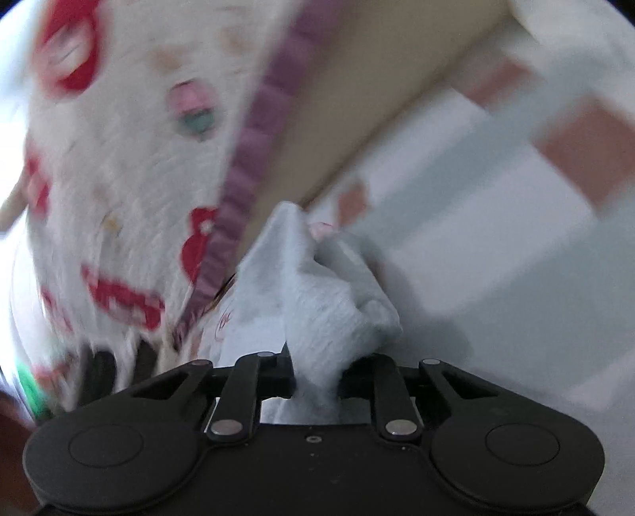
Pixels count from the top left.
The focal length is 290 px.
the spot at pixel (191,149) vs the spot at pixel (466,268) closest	the spot at pixel (466,268)
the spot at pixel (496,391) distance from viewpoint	2.6 in
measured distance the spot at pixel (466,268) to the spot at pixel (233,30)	11.9 in
